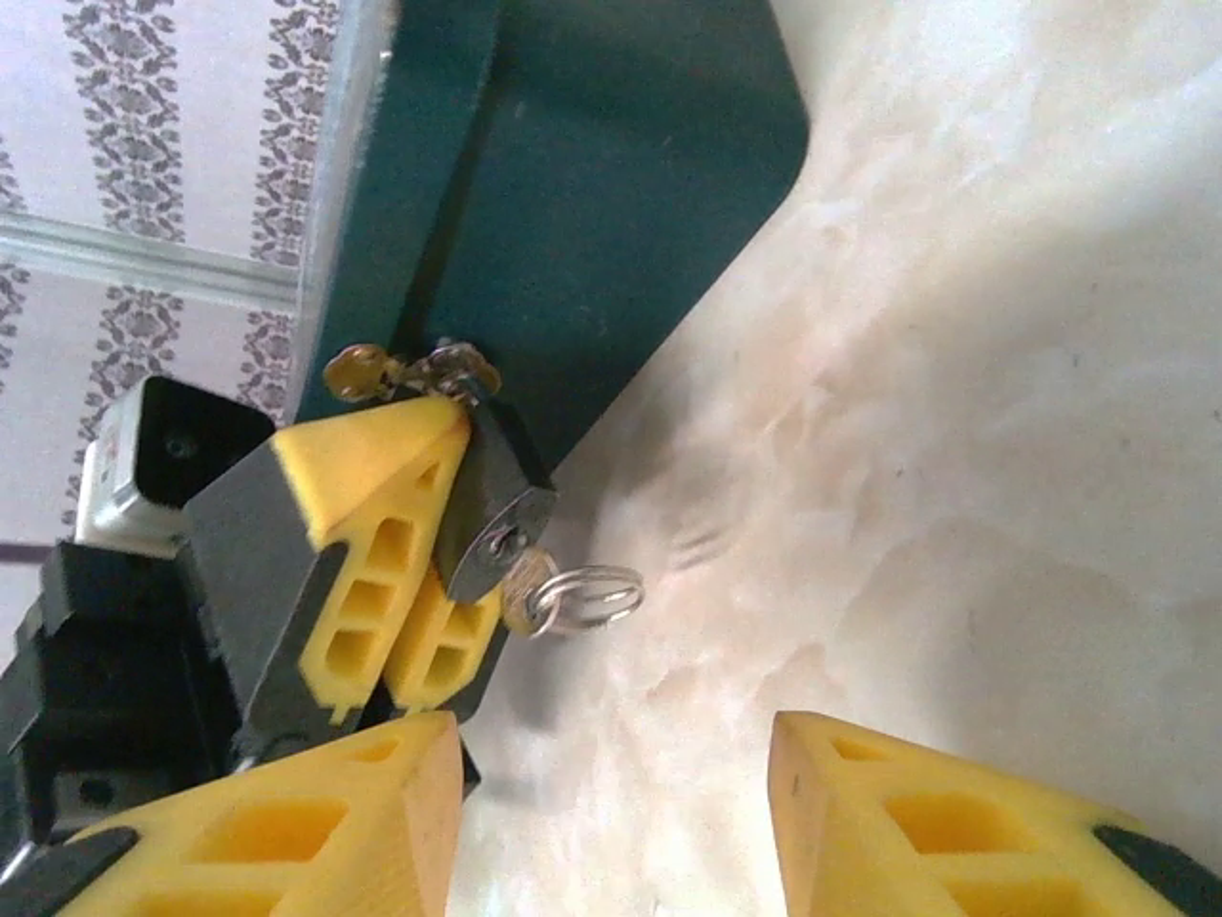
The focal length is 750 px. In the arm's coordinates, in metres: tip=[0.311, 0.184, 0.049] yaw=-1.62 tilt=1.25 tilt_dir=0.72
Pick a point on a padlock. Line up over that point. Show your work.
Padlock: at (501, 488)
Spot straight below the gripper: (860, 740)
Offset right in the picture ≈ -0.043 m
Offset up in the picture ≈ 0.045 m
Picture right, in the arm's axes = (cos(yaw), sin(yaw)) = (cos(-1.62), sin(-1.62)) = (-0.049, -0.999)
Picture up, in the arm's axes = (-sin(yaw), cos(yaw)) = (0.999, -0.049)
Move = offset right × picture right + offset up × picture up = -0.043 × (-0.049, -0.999) + 0.045 × (0.999, -0.049) = (0.047, 0.041) m
Goal = tip + move = (0.311, 0.184) + (0.047, 0.041) = (0.358, 0.225) m
Length of the move = √(0.047² + 0.041²) = 0.062 m
Lined up before the move (within 0.02 m)? 0.062 ≥ 0.02, so no
